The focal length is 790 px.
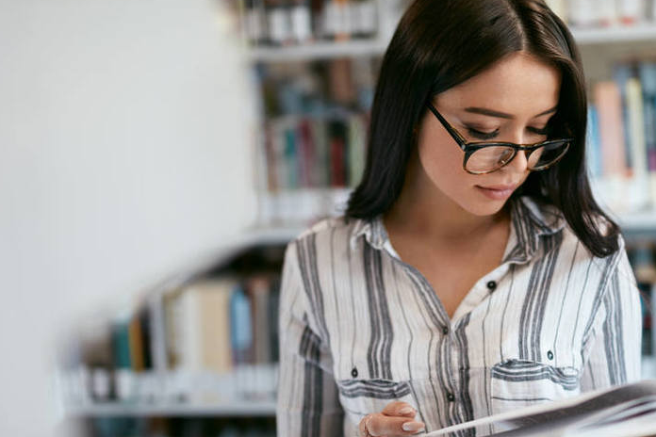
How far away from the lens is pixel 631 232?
7.01 feet

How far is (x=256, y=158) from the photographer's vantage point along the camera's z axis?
2078mm

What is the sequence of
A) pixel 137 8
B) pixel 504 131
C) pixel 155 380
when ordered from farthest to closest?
pixel 137 8 > pixel 155 380 > pixel 504 131

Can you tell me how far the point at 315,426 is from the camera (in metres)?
1.14

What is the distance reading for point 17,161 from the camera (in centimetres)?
215

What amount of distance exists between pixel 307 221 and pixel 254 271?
0.33 m

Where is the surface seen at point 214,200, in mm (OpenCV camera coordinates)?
(-370, -60, 2628)

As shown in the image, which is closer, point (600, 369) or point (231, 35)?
point (600, 369)

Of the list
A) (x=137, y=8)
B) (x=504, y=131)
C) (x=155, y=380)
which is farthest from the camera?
(x=137, y=8)

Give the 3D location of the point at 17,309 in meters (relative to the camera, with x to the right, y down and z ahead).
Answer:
(-0.84, 0.25, 2.21)

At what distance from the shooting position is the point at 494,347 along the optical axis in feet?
3.29

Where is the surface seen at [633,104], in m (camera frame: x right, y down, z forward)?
(0.73, -0.27, 1.84)

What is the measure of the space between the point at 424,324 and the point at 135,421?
155 centimetres

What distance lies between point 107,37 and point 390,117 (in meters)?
1.65

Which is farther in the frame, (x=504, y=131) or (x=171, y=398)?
(x=171, y=398)

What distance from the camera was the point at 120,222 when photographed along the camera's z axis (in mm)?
2415

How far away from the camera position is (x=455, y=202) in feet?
3.55

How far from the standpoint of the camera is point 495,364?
1.00 metres

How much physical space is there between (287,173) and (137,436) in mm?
884

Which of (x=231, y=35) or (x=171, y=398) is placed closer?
(x=171, y=398)

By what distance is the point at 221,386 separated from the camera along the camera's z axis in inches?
81.0

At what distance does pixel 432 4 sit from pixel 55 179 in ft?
5.11

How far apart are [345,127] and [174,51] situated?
0.86 m
